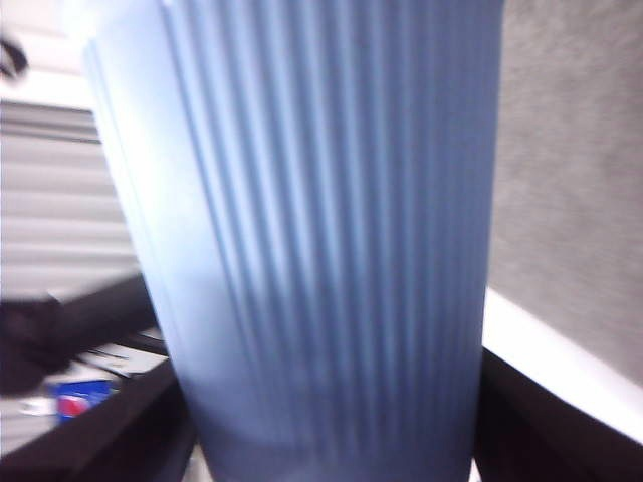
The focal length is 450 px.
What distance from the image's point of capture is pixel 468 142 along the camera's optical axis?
7.0cm

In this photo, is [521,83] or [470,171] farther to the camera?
[521,83]

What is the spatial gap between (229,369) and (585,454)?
0.058 metres

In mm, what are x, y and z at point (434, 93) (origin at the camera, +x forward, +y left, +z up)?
(64, -15, 20)

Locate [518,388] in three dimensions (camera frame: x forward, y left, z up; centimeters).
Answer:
(9.3, -3.8, -3.0)

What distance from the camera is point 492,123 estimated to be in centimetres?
7.3

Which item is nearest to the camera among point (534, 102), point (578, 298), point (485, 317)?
point (578, 298)

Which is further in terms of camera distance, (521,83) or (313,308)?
(521,83)

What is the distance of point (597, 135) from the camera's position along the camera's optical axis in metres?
0.238

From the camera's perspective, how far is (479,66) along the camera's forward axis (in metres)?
0.067

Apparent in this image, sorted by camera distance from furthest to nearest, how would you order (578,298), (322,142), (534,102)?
(534,102), (578,298), (322,142)

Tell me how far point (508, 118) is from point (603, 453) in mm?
266

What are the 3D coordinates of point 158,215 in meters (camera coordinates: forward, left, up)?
(0.070, 0.026, 0.004)

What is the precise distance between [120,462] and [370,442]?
0.140 feet

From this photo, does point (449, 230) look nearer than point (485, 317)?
Yes

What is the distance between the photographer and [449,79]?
65mm

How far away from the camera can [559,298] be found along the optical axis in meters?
0.259

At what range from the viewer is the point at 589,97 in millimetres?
243

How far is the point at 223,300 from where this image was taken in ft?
0.237

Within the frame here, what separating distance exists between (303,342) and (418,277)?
2.1 cm

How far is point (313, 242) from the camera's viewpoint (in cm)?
6.7

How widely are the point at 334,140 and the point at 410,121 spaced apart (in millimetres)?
11
